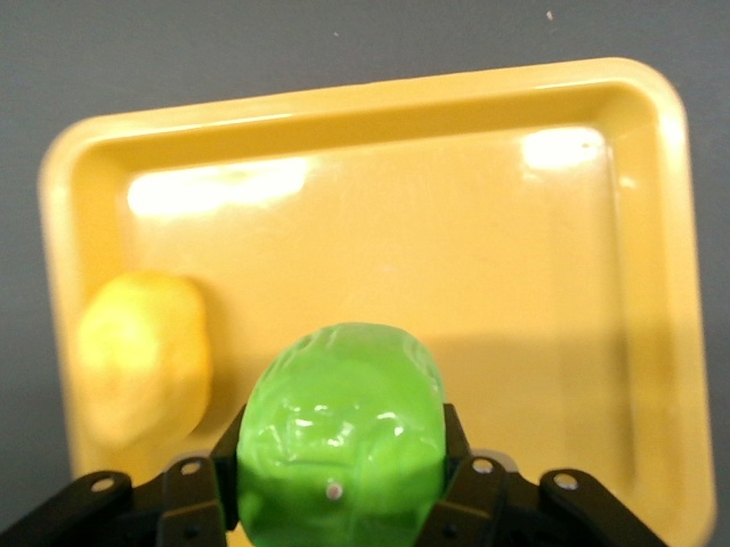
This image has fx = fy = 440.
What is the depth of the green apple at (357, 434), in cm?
12.9
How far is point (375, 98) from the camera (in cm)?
22.1
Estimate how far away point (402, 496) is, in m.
0.116
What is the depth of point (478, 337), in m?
0.249
